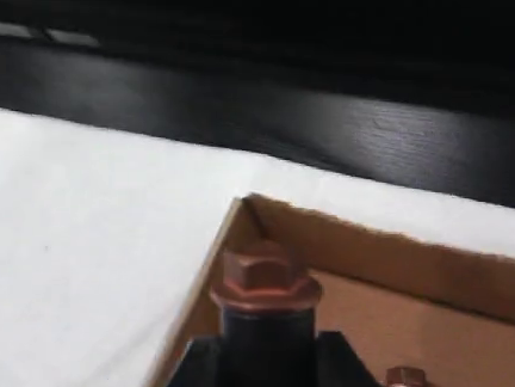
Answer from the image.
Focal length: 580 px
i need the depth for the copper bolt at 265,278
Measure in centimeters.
10.5 centimeters.
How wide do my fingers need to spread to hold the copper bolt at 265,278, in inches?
0.6 inches.
